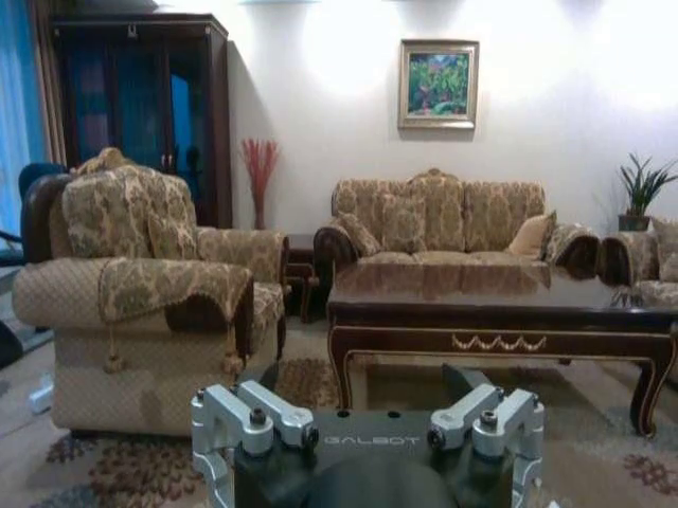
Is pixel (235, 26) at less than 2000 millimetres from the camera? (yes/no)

No.

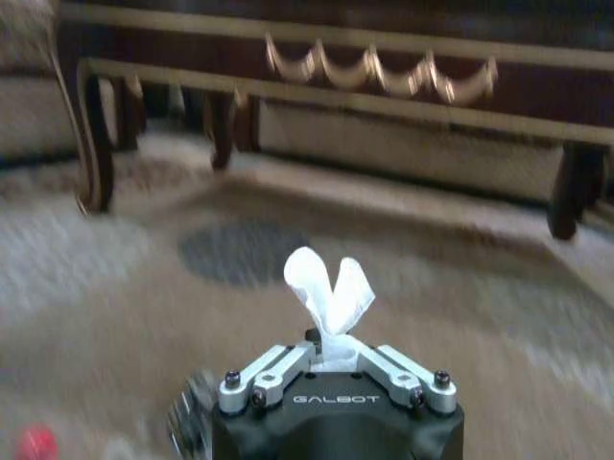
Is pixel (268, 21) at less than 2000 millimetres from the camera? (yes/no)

Yes.

